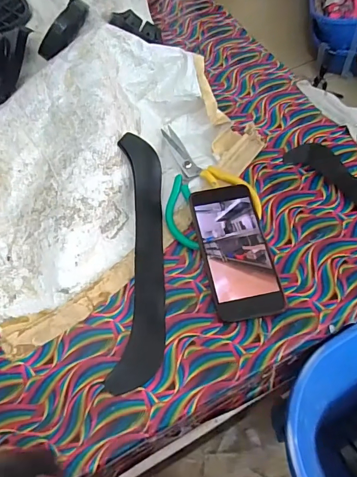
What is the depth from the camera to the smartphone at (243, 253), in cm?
44.8
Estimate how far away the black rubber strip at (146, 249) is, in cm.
43.6
